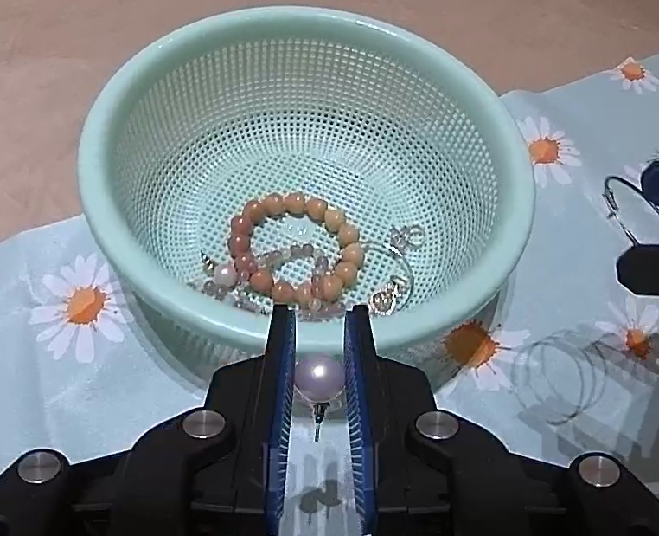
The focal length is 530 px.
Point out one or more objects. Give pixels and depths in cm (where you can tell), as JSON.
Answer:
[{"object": "mint mesh basket", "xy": [92, 181]}, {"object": "pearl earring", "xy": [322, 377], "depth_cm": 11.9}, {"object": "bead bracelet", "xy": [309, 246]}]

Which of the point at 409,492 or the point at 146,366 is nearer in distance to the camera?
the point at 409,492

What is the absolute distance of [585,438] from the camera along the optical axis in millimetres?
235

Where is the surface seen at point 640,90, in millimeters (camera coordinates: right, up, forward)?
(282, 149, 401)

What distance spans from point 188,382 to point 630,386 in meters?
0.226

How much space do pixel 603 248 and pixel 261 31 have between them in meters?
0.243

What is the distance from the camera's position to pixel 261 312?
0.847 ft

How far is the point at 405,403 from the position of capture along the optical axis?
0.308 feet

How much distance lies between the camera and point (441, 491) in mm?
75

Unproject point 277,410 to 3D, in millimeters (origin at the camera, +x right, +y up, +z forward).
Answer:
(-9, -25, 89)

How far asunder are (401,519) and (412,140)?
0.876 feet

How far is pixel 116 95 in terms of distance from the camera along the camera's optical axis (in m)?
0.227

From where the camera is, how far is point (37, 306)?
0.799ft

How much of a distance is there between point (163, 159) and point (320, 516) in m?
0.199

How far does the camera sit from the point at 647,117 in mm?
380

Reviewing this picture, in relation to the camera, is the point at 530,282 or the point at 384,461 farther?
the point at 530,282

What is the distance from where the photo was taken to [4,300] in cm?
24.4
